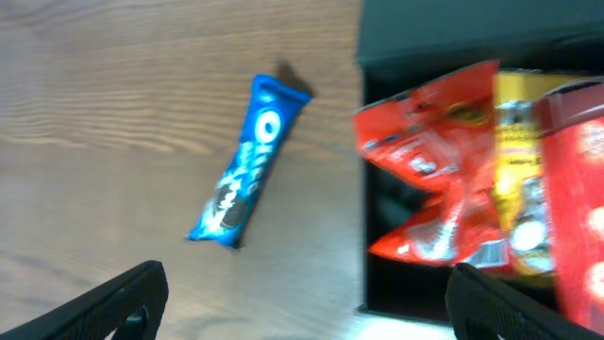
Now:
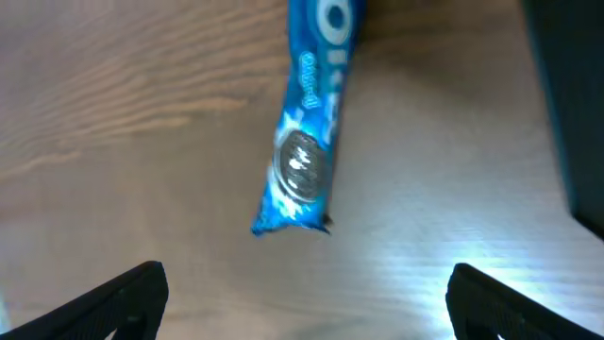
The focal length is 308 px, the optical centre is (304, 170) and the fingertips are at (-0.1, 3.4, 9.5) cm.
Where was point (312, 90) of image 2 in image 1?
[245, 163]
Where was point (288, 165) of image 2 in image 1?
[219, 203]
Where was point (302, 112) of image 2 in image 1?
[232, 175]
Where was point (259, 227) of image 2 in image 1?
[190, 235]
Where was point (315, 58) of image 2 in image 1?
[253, 146]
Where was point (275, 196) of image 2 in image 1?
[206, 219]
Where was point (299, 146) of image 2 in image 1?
[228, 194]
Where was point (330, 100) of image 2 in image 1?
[255, 171]
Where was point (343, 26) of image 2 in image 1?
[272, 133]
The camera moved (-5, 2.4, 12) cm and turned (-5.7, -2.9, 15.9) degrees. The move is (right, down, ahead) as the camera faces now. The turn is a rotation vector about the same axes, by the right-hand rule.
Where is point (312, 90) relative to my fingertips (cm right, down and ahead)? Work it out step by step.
Same point in image 1: (245, 163)
Lens distortion: small
With the camera's turn undone = (245, 163) rotated by (5.7, 2.9, -15.9) degrees = (257, 147)
Shift in y = 147 - 90 = 57 px
Pixels from centre = 147 - 170 = -23 px
Depth = (focal length × move down - pixels from centre × move ahead) / shift = (308 × 2.4 - (-23) × 12) / 57 = (739.2 - (-276)) / 57 = 1015.2 / 57 = 17.8 cm
Right of the camera = (x - centre x) × depth / focal length = (312 - 304) × 17.8 / 308 = 0.5 cm
Down from the camera = (y - centre y) × depth / focal length = (90 - 170) × 17.8 / 308 = -4.6 cm
Offset = (right, down, depth) - fingertips = (0.5, -4.6, 17.8) - (-0.1, 3.4, 9.5) = (0.6, -8.0, 8.3) cm
Would the fingertips close on that exact spot? no
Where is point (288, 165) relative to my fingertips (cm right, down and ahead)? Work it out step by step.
Same point in image 1: (219, 203)
Lens distortion: small
With the camera's turn undone = (219, 203) rotated by (5.7, 2.9, -15.9) degrees = (244, 192)
Shift in x = 244 - 288 = -44 px
Pixels from centre = 244 - 304 = -60 px
Depth = (focal length × move right - pixels from centre × move ahead) / shift = (308 × (-5) - (-60) × 12) / (-44) = (-1540 - (-720)) / (-44) = -820 / (-44) = 18.6 cm
Right of the camera = (x - centre x) × depth / focal length = (288 - 304) × 18.6 / 308 = -1.0 cm
Down from the camera = (y - centre y) × depth / focal length = (165 - 170) × 18.6 / 308 = -0.3 cm
Offset = (right, down, depth) - fingertips = (-1.0, -0.3, 18.6) - (-0.1, 3.4, 9.5) = (-0.9, -3.7, 9.1) cm
Would the fingertips close on that exact spot? no
